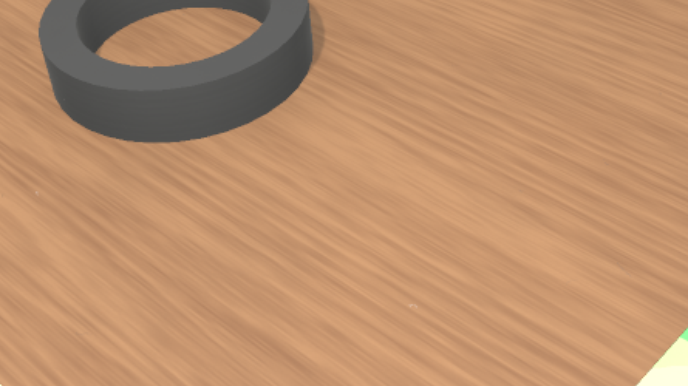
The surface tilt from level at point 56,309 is 0 deg.
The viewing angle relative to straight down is 48 deg.
